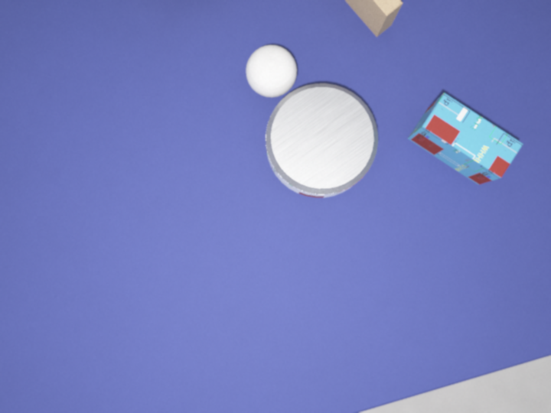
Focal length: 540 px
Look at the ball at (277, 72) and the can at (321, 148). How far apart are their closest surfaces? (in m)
0.005
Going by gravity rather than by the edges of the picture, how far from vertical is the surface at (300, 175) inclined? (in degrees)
90
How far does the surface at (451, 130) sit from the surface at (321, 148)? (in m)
0.096
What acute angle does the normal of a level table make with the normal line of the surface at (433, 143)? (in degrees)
90
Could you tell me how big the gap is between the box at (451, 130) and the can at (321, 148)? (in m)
0.030
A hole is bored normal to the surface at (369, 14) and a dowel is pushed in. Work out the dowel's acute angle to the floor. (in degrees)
0
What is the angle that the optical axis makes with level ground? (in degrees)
86
